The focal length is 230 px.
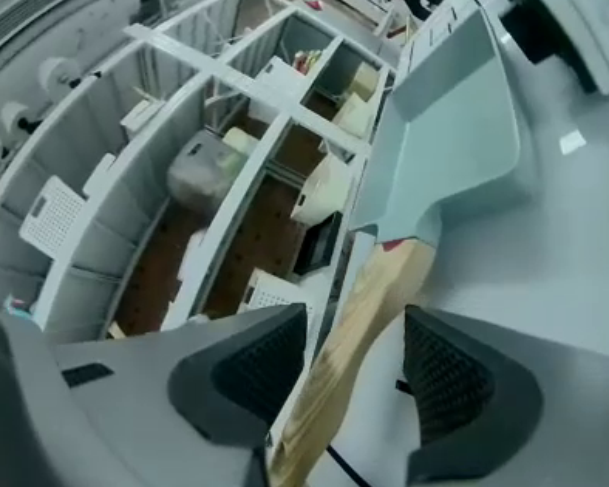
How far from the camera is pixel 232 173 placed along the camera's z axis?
885 mm

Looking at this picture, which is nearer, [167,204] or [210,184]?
[210,184]

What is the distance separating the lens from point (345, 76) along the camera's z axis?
1.58 m

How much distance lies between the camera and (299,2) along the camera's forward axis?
49.57 inches

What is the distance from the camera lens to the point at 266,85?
96.5cm

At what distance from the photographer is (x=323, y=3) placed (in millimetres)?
1365

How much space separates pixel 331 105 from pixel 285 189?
99.8 cm

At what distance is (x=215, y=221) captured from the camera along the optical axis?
0.80 m

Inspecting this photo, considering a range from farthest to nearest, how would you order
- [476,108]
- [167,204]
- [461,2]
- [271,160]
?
[271,160] > [167,204] > [461,2] > [476,108]

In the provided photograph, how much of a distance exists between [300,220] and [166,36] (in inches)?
46.41

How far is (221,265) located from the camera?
1.38 m

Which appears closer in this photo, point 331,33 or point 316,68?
point 316,68

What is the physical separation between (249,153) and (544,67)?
1.12 metres

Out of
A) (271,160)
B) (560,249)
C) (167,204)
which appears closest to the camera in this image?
(560,249)

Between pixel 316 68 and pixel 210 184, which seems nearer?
pixel 210 184

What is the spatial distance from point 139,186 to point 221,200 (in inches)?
16.07

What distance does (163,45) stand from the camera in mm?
827

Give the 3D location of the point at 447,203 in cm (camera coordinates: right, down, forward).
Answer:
(7.8, -2.0, 11.0)

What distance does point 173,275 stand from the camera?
1290mm

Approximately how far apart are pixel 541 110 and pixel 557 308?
117 mm

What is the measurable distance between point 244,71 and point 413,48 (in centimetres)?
129.2

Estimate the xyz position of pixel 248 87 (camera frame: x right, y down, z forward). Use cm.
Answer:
(-29.3, -69.8, 93.2)

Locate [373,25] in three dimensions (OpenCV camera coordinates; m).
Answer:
(0.929, -3.371, 2.520)
